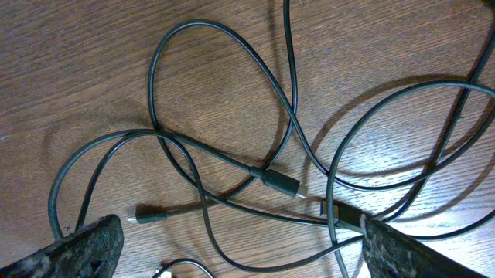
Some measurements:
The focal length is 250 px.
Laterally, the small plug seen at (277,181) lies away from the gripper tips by 22 mm to the right.
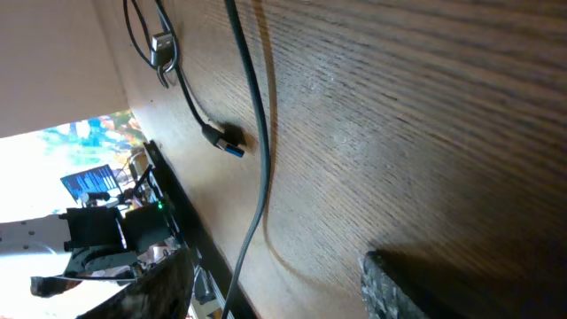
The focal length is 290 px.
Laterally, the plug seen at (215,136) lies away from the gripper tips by 39 mm to the left.
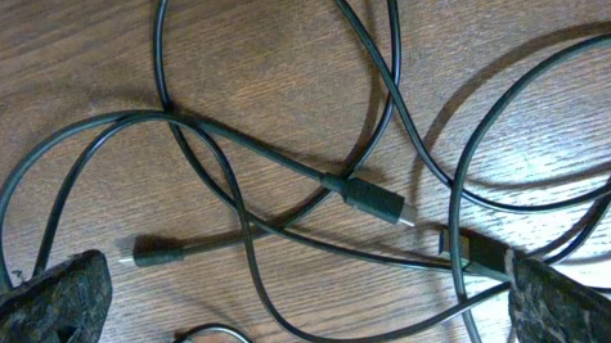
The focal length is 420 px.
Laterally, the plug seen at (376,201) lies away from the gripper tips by 26 mm to the right.
